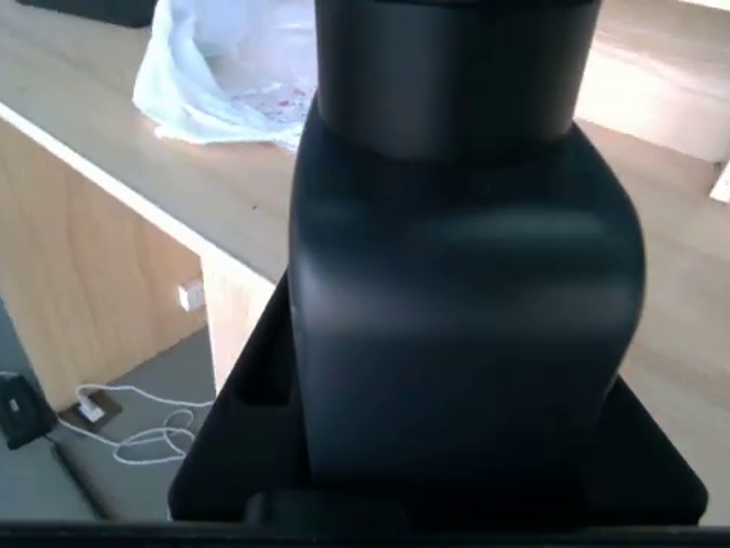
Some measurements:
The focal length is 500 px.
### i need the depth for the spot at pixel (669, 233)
17.1 inches

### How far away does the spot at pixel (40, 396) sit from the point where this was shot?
53.0 inches

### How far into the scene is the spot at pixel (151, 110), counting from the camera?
19.5 inches

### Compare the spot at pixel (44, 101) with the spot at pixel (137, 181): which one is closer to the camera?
the spot at pixel (137, 181)

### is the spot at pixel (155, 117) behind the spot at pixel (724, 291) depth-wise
yes

